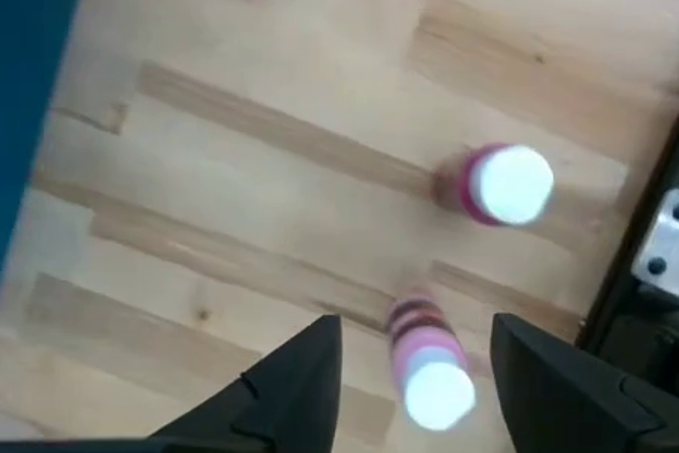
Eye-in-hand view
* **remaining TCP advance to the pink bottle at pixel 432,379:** 6.1 centimetres
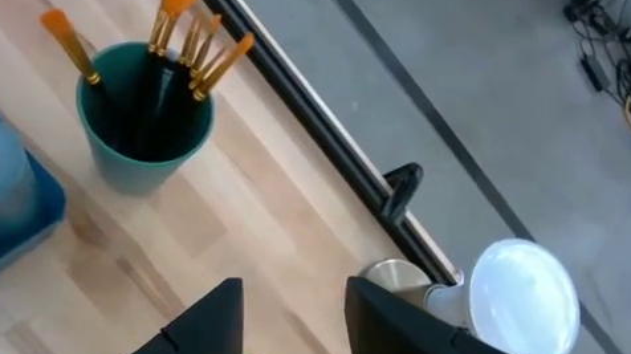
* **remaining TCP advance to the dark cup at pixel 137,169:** 17.7 centimetres
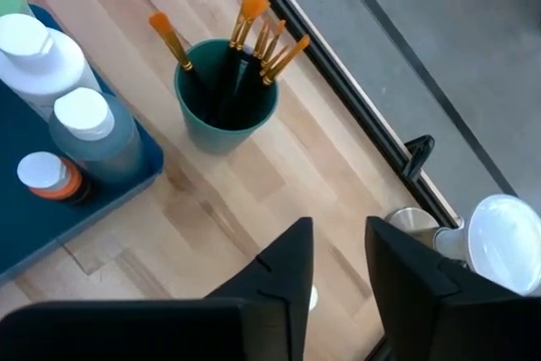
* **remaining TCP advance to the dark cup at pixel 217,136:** 17.9 centimetres
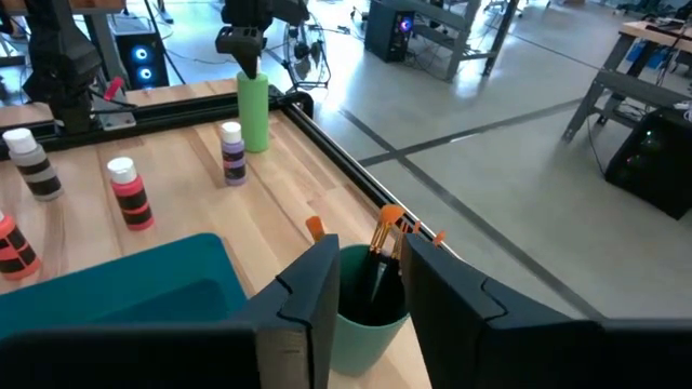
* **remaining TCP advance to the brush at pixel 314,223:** 16.1 centimetres
